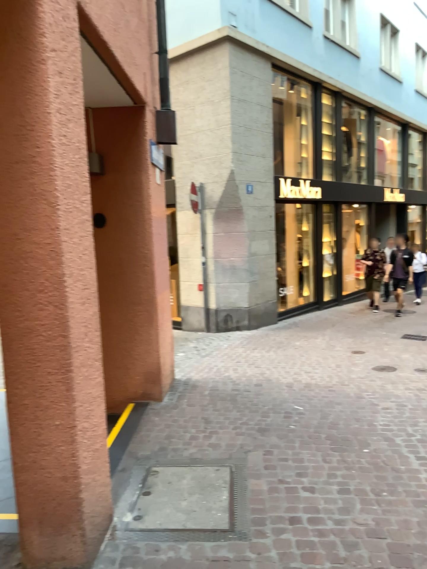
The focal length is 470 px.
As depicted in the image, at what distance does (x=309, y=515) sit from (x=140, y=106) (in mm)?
3418

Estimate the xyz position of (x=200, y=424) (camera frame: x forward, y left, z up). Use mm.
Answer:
(3879, 102, -1198)

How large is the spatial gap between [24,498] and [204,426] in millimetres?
1932

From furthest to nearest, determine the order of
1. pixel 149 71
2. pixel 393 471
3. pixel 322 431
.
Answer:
pixel 149 71 → pixel 322 431 → pixel 393 471

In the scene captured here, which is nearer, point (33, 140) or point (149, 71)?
point (33, 140)

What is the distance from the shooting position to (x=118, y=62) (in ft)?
9.64

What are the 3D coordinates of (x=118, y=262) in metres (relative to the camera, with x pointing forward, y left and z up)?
(4.33, 0.87, 0.15)

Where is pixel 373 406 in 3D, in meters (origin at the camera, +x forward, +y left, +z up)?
(4.23, -1.44, -1.15)

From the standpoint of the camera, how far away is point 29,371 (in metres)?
2.01

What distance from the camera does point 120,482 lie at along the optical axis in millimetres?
2932

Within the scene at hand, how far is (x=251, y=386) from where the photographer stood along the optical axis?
486cm

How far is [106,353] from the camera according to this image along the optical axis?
4383mm

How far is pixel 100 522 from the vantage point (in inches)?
87.5

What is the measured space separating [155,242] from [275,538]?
9.58 ft

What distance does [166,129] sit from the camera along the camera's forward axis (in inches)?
188

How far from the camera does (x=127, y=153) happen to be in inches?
168

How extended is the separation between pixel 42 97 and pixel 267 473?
97.6 inches

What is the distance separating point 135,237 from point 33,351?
2555mm

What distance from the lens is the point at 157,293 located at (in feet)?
15.5

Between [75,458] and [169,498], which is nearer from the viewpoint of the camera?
[75,458]

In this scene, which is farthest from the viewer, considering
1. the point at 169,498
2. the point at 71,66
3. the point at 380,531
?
the point at 169,498

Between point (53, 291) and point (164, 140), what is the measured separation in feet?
10.4

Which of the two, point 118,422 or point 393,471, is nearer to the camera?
point 393,471
